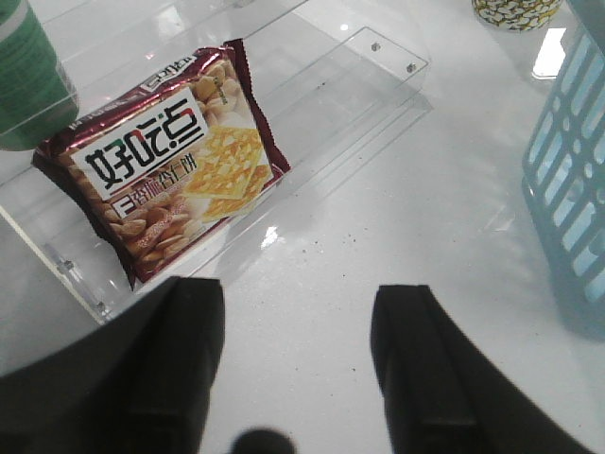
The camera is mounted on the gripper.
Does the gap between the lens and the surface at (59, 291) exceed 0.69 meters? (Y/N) N.
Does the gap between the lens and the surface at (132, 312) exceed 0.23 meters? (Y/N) N.
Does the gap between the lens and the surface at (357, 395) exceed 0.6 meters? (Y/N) N.
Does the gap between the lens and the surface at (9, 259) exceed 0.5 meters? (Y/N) N.
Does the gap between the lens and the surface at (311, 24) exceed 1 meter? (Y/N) N.
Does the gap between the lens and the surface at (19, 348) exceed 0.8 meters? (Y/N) N.
